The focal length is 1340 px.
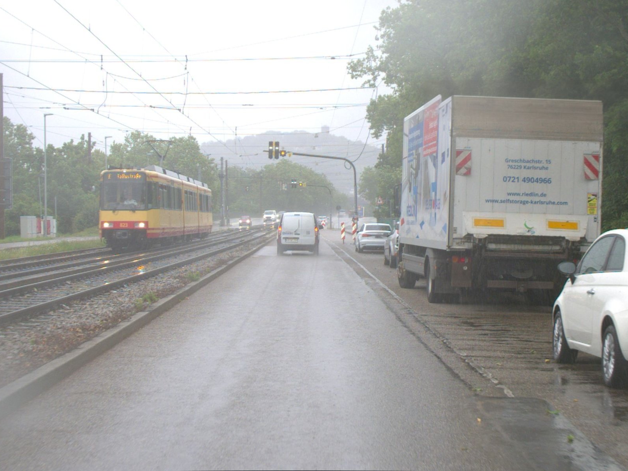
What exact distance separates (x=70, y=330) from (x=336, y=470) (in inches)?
371

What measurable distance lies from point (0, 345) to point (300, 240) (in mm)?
40343

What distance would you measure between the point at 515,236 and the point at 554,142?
168 centimetres

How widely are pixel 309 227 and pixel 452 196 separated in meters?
32.1

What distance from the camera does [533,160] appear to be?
22.3 meters

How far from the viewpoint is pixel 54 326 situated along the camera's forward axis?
1777 cm

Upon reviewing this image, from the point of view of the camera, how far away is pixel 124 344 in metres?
15.5

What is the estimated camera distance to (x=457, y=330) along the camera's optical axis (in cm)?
1922

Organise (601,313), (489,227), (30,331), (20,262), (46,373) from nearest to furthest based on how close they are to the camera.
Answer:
1. (46,373)
2. (601,313)
3. (30,331)
4. (489,227)
5. (20,262)

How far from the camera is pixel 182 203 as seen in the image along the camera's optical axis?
210ft

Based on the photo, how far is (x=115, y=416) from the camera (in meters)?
10.2

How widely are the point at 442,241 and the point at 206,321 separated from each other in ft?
20.6

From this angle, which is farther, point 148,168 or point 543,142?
point 148,168

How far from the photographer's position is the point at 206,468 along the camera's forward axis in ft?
26.8

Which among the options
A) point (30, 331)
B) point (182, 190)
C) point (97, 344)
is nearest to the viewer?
point (97, 344)

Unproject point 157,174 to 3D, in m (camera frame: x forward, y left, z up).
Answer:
(57.71, 6.74, 2.60)

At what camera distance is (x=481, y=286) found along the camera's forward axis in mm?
22496

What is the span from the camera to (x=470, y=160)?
22.3 metres

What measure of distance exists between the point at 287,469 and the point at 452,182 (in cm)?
1522

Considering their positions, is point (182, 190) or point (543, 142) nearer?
point (543, 142)

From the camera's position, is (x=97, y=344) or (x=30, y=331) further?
(x=30, y=331)

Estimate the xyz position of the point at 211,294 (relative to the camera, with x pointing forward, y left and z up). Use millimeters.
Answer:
(25855, 1968, -1139)

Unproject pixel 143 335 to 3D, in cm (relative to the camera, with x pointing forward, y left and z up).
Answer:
(1717, 218, -127)
